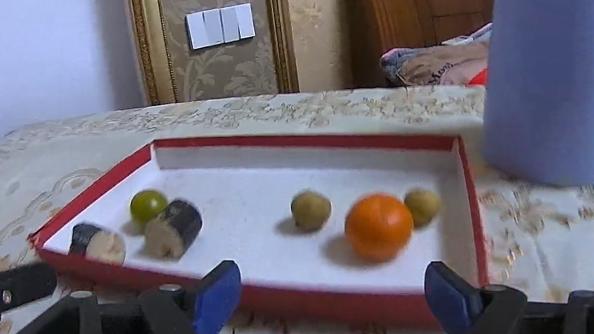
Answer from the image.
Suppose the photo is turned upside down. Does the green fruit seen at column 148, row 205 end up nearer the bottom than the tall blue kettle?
no
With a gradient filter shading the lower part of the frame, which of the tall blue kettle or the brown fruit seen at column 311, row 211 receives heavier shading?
the brown fruit
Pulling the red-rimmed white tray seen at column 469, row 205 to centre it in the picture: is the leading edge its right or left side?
left
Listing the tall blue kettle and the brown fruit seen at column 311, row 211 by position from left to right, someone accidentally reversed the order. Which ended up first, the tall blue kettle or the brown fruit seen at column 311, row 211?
the tall blue kettle
